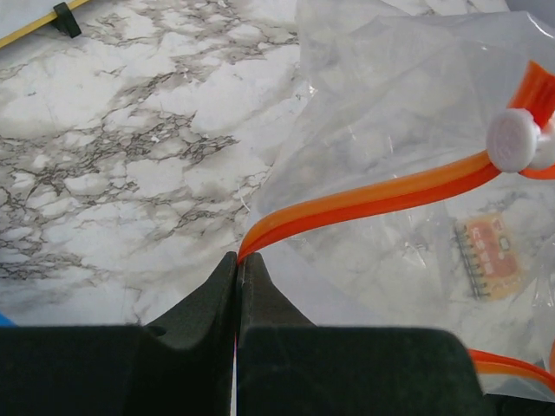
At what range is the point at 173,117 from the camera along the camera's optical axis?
0.409 metres

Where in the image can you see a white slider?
(514, 139)

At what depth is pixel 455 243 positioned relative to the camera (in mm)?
498

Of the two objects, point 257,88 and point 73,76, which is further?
point 257,88

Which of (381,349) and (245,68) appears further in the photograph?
(245,68)

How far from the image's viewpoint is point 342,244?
442 millimetres

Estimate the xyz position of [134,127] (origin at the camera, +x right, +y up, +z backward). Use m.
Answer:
(-0.151, 0.085, -0.391)

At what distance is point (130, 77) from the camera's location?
0.403 metres

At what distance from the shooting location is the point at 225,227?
399mm

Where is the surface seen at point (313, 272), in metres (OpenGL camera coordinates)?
(0.039, -0.072, -0.420)

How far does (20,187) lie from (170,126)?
0.516 ft

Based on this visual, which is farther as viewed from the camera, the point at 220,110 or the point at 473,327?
the point at 473,327

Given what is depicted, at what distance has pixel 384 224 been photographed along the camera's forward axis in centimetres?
46.8

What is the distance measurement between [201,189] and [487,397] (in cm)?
42.3

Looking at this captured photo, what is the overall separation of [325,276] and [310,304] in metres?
0.037

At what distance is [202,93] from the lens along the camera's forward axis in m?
0.428

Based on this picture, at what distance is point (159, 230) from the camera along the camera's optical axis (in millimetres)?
374

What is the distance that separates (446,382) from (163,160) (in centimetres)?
39.2
